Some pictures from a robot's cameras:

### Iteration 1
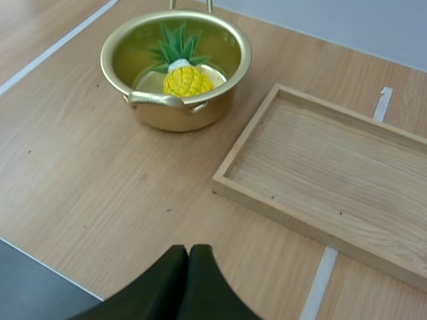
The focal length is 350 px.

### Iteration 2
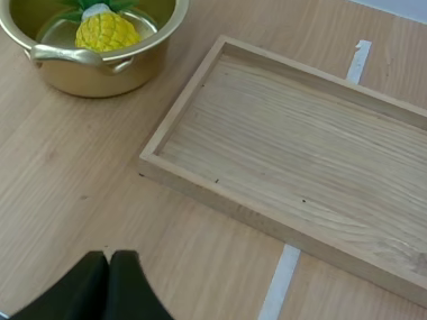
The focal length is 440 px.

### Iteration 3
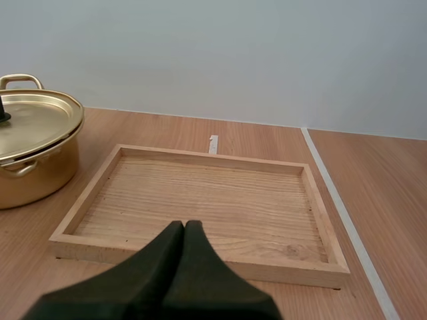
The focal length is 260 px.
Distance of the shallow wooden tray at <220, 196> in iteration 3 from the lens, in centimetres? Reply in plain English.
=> It's roughly 30.7cm from the lens.
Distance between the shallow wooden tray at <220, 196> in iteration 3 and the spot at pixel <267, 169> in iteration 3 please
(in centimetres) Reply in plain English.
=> 8.2cm
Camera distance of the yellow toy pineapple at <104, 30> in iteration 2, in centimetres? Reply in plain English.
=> The camera is 36.0cm from the yellow toy pineapple at <104, 30> in iteration 2.
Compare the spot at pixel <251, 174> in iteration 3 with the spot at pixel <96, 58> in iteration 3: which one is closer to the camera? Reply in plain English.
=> The spot at pixel <251, 174> in iteration 3 is nearer the lens.
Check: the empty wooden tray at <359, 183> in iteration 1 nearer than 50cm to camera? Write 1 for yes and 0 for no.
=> 1
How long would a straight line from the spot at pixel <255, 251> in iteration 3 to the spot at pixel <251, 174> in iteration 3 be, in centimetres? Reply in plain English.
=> I get 12.0cm.
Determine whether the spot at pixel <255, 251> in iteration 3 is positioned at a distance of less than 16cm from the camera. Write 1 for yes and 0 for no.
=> 0
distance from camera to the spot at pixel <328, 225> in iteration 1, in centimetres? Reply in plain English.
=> Estimated at 33.0cm.
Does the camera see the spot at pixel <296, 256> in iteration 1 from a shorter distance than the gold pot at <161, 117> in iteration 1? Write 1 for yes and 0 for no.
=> 1
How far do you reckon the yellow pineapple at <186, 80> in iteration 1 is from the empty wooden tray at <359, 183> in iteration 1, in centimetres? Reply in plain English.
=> The distance is about 21.6cm.
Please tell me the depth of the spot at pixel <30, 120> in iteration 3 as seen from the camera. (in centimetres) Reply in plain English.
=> It's 28.5cm away.
